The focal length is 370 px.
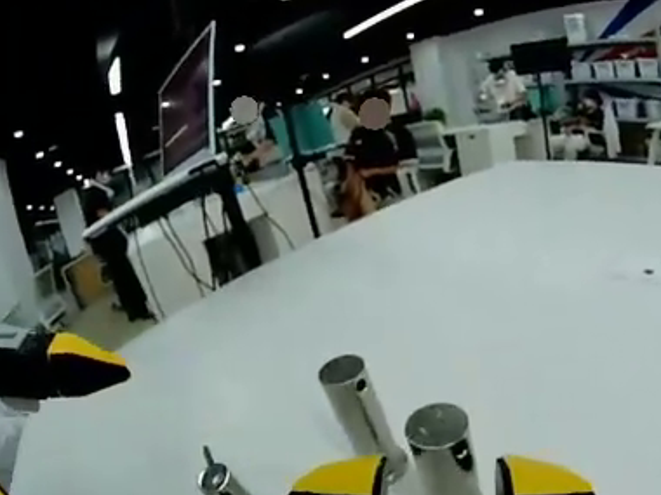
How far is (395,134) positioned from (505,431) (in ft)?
8.27

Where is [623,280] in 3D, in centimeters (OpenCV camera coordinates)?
(23.3, 2.1, 22.8)

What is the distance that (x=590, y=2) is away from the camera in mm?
3406

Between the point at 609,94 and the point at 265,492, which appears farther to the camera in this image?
the point at 609,94

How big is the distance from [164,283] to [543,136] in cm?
360.4

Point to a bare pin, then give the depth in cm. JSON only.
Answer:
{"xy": [359, 407], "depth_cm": 13.4}

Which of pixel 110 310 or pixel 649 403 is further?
pixel 110 310

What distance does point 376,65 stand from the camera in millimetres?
5663

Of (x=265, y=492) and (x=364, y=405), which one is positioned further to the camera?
(x=265, y=492)

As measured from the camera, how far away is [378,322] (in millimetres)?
293

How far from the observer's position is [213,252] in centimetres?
221.4

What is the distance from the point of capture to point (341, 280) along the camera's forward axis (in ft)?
1.33

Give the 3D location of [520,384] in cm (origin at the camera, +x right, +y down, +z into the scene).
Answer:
(10.4, 7.6, 17.4)

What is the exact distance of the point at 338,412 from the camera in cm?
13.6

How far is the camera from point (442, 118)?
13.419ft

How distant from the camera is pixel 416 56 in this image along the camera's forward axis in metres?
5.25

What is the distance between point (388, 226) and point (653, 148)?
9.046 ft

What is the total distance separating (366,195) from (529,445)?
206.4 centimetres
